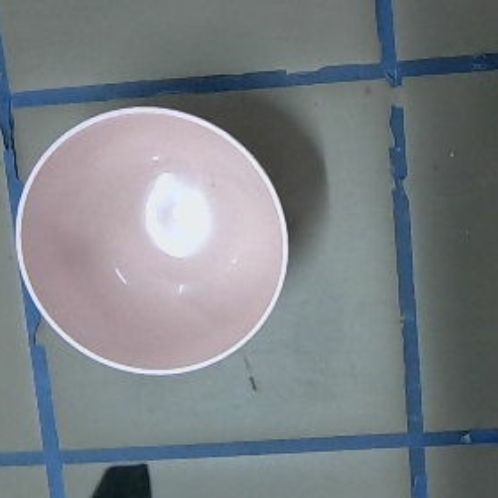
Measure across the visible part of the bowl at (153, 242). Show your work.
Actual size ≈ 14.9 cm
Edges: (152, 107), (152, 374)
Size in pixels = 374 - 107 = 267 px
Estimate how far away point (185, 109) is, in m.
0.504
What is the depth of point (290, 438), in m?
0.536
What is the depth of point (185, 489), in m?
0.547
